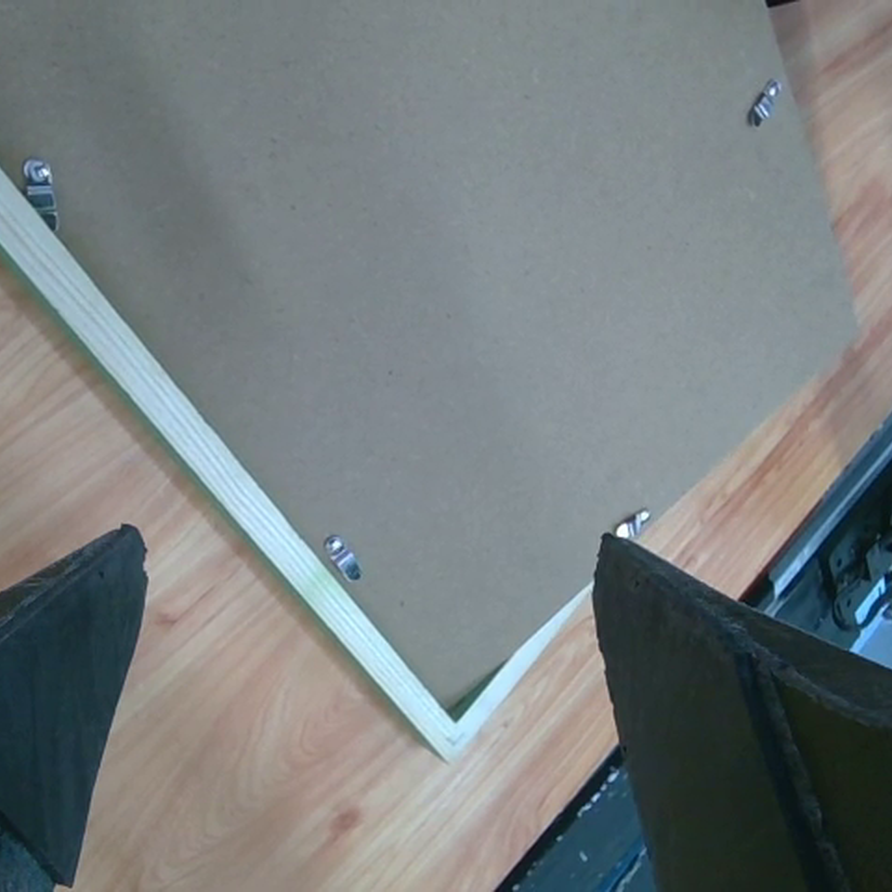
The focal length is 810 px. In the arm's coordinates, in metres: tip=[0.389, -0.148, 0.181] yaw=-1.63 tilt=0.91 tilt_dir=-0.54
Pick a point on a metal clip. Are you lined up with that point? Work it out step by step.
Metal clip: at (38, 171)
Spot straight below the gripper: (126, 451)
Offset right in the picture ≈ -0.030 m
Offset up in the picture ≈ 0.092 m
Picture right, in the arm's axes = (cos(yaw), sin(yaw)) = (cos(-1.63), sin(-1.63)) = (-0.059, -0.998)
Picture up, in the arm's axes = (-sin(yaw), cos(yaw)) = (0.998, -0.059)
Move = offset right * picture right + offset up * picture up = -0.030 * (-0.059, -0.998) + 0.092 * (0.998, -0.059) = (0.094, 0.025) m
New position = tip + move = (0.389, -0.148) + (0.094, 0.025) = (0.483, -0.123) m
Length of the move = sqrt(0.094^2 + 0.025^2) = 0.097 m
Lined up (within 0.02 m)? 0.097 >= 0.02, so no
